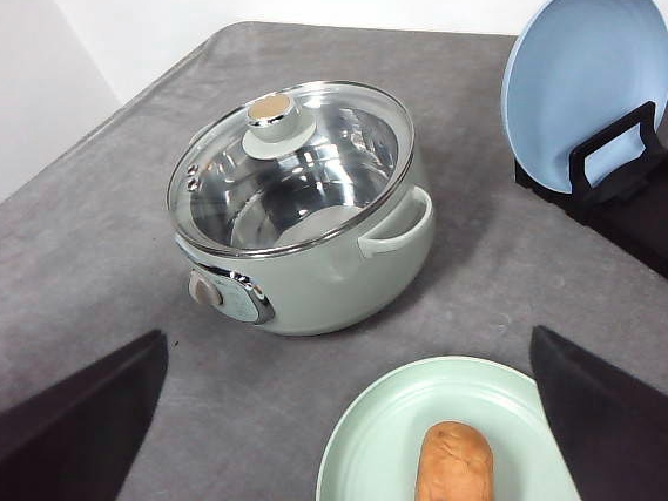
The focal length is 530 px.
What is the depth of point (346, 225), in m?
0.418
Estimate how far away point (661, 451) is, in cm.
7.9
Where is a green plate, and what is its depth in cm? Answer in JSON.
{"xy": [371, 453], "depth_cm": 41.7}
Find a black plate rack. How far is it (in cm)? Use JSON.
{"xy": [653, 207], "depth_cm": 51.2}
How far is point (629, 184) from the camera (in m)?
0.525
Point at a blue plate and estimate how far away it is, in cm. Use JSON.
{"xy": [591, 55], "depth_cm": 51.8}
